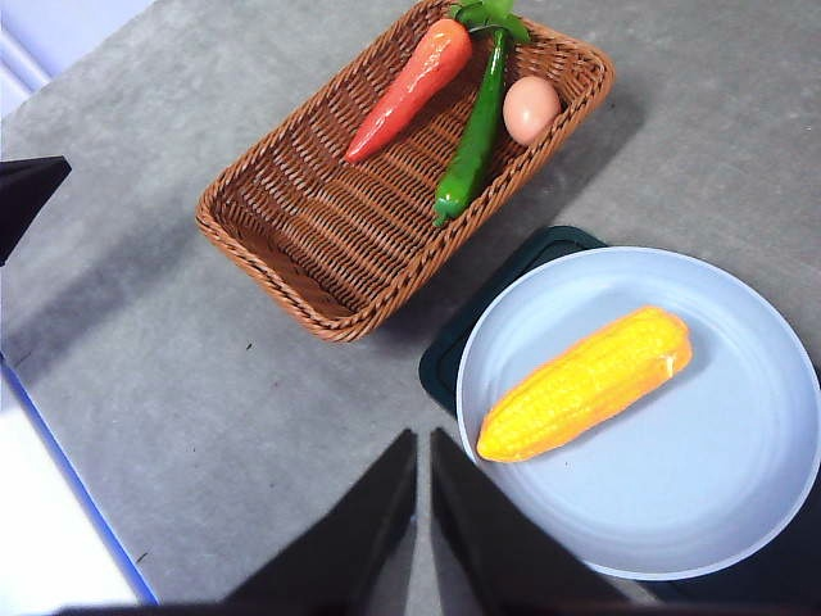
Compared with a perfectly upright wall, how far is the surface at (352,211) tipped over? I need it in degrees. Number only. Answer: 89
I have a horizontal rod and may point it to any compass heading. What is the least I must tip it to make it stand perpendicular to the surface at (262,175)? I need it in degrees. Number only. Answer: 16
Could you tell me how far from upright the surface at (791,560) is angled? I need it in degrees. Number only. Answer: 89
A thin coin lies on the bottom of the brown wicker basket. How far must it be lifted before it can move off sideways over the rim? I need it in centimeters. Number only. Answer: 5.2
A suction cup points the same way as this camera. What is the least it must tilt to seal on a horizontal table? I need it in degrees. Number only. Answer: 31
